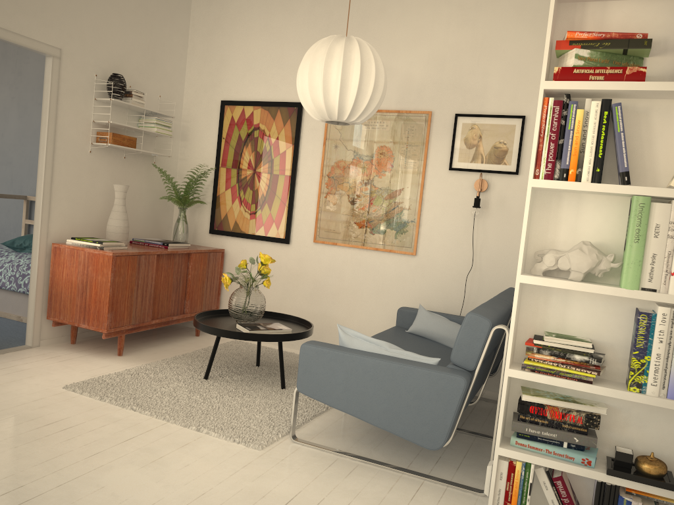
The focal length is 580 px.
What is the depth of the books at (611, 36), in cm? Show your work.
Endpoints: (565, 35), (648, 35)
Actual size ≈ 30.4 cm
Size in pixels = 648 - 565 = 83 px
Distance = focal length × actual size / size in pixels = 580 × 30.4 / 83 = 212.4 cm
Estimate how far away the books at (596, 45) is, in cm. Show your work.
Endpoints: (555, 48), (650, 48)
Actual size ≈ 35.4 cm
Size in pixels = 650 - 555 = 95 px
Distance = focal length × actual size / size in pixels = 580 × 35.4 / 95 = 216.1 cm
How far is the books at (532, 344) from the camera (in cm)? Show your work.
Endpoints: (525, 341), (593, 355)
Actual size ≈ 26.1 cm
Size in pixels = √((593 - 525)² + (355 - 341)²) = 69 px
Distance = focal length × actual size / size in pixels = 580 × 26.1 / 69 = 219.4 cm
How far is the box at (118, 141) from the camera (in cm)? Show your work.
Endpoints: (96, 136), (136, 142)
Actual size ≈ 30.1 cm
Size in pixels = √((136 - 96)² + (142 - 136)²) = 40 px
Distance = focal length × actual size / size in pixels = 580 × 30.1 / 40 = 436.4 cm
